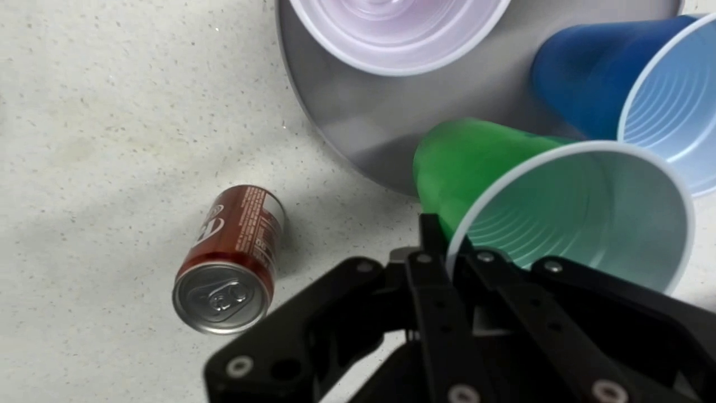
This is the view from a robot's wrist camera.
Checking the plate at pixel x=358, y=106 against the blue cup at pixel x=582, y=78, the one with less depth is the blue cup.
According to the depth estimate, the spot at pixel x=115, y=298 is 352 mm from the camera.
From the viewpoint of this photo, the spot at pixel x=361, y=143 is 302 mm away.
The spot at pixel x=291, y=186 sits 320 mm from the camera.
